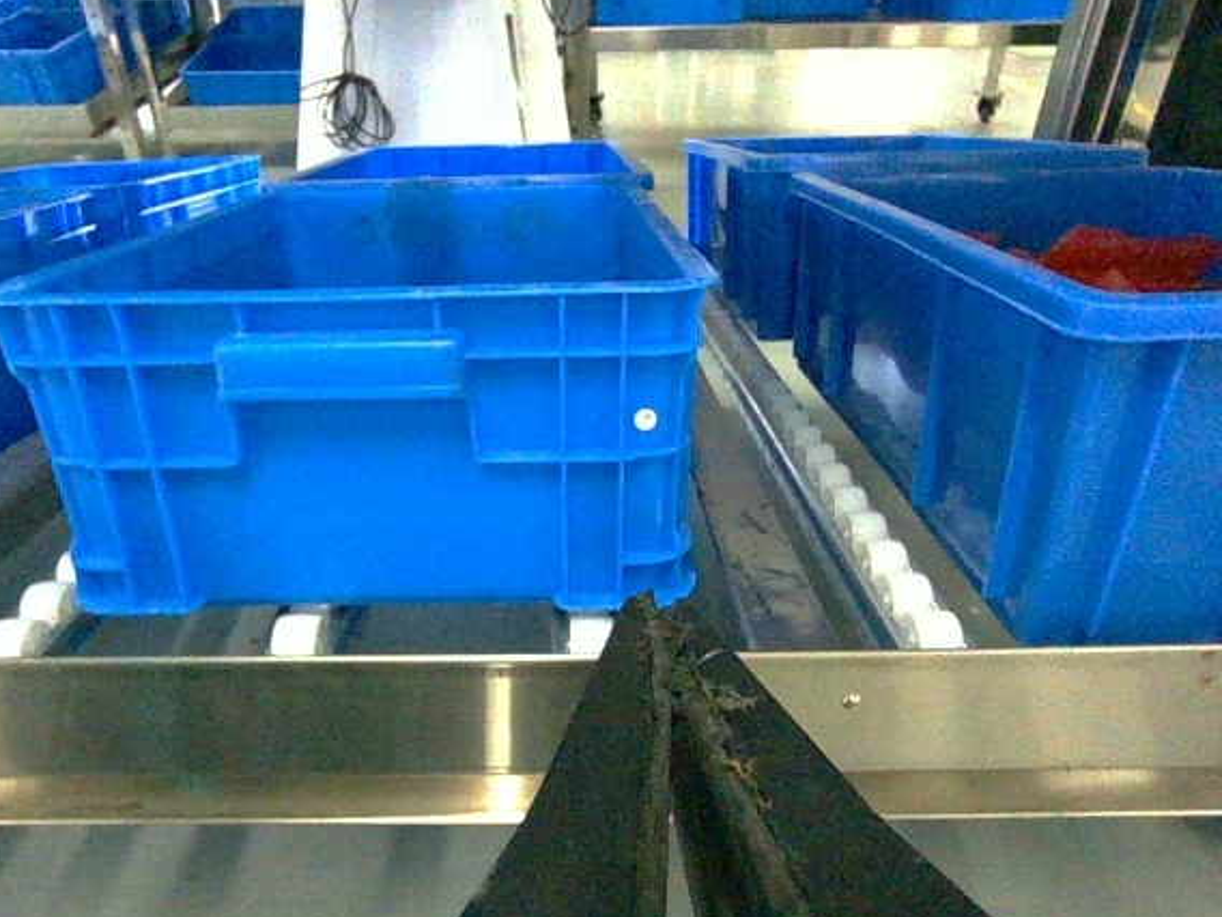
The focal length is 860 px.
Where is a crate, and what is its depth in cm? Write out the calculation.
Pixel: (340, 390)
Edges: (34, 399), (692, 392)
Apparent size = sqrt((692 - 34)^2 + (399 - 392)^2) = 658 px
Physical size ≈ 29.3 cm
Distance = focal length * physical size / apparent size = 860 * 29.3 / 658 = 38.3 cm
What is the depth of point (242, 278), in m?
0.657
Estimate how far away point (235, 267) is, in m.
0.641
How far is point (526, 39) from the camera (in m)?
1.593
